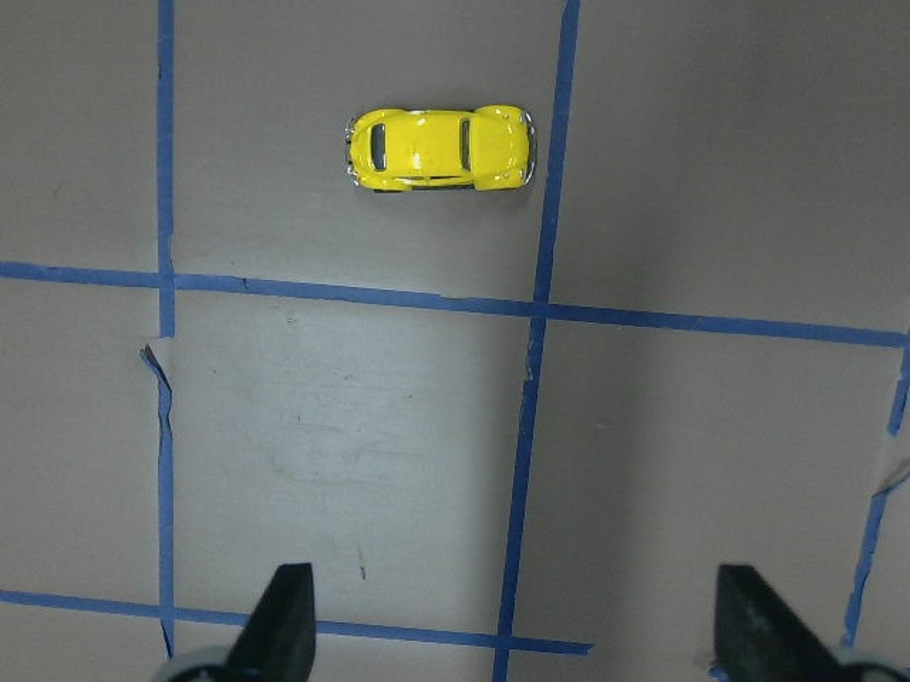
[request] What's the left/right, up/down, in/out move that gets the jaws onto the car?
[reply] 4.4 centimeters left / 14.4 centimeters up / 22.9 centimeters forward
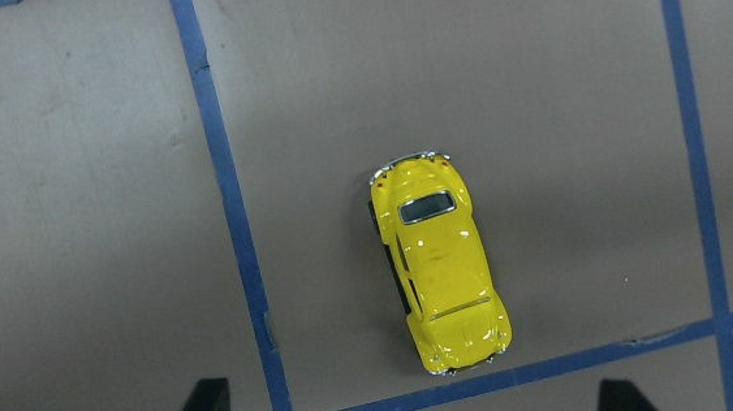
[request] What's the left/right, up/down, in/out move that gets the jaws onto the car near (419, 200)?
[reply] 1.4 centimeters right / 3.6 centimeters up / 11.3 centimeters forward
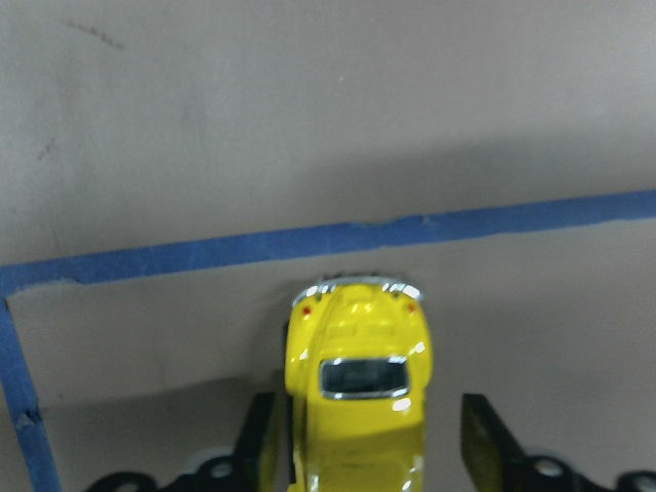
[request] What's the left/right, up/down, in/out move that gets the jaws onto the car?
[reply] 0.4 centimeters left / 2.8 centimeters up / 1.3 centimeters back
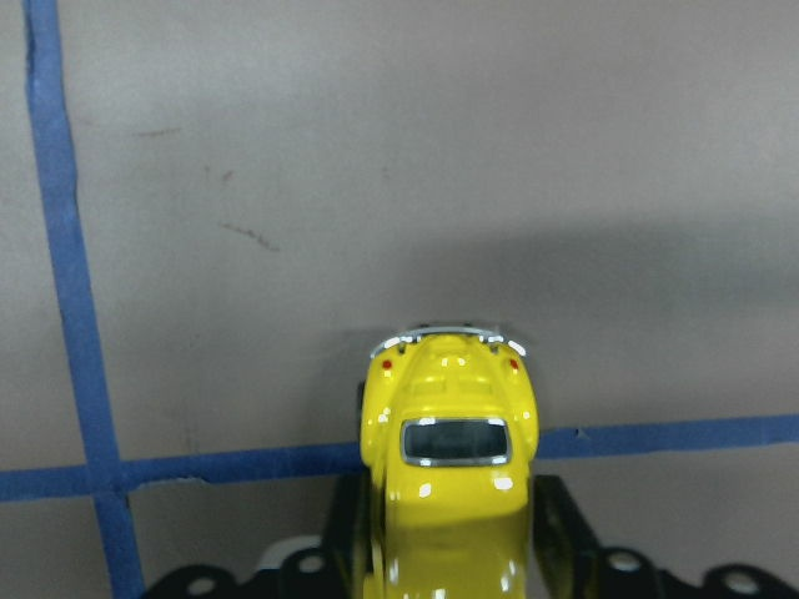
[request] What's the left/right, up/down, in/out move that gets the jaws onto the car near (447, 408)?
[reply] 0.1 centimeters left / 3.2 centimeters up / 1.3 centimeters back
